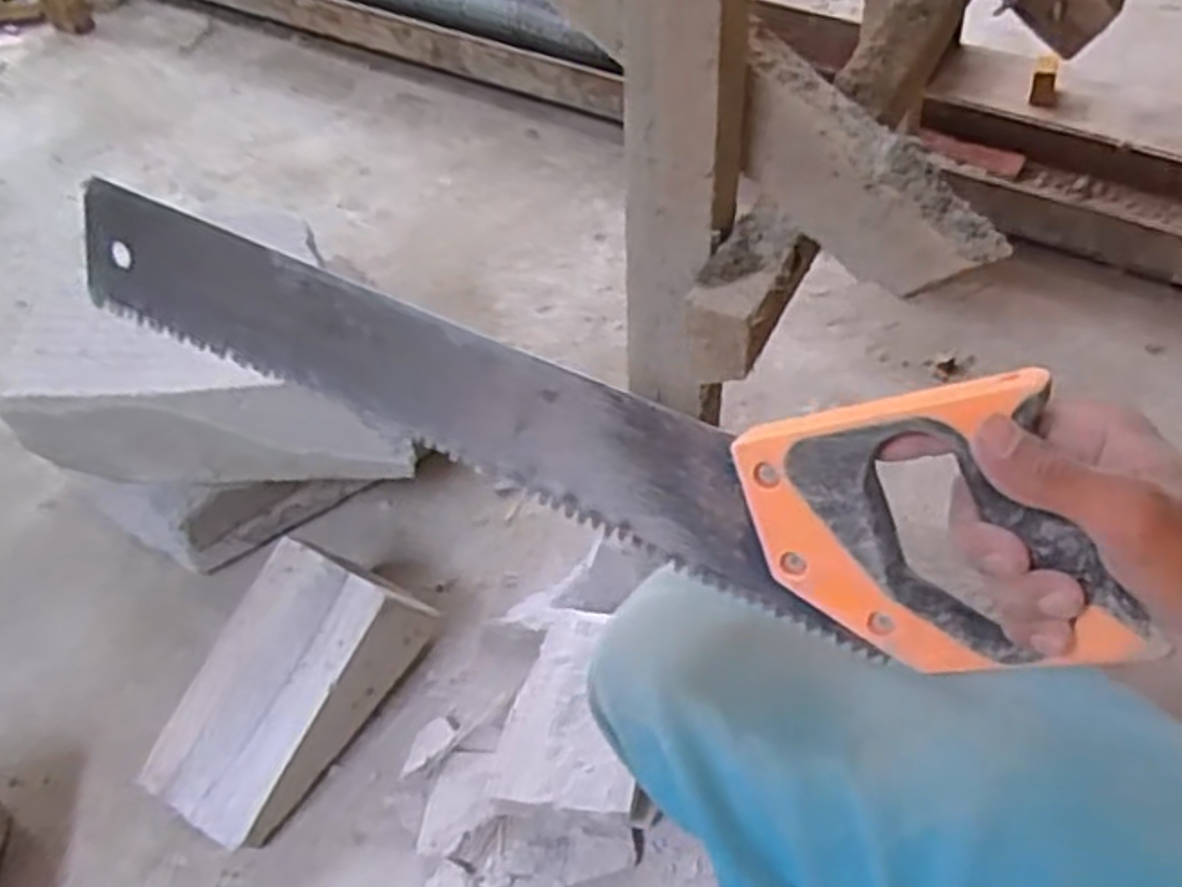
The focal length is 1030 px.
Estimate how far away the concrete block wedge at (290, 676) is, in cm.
76.8
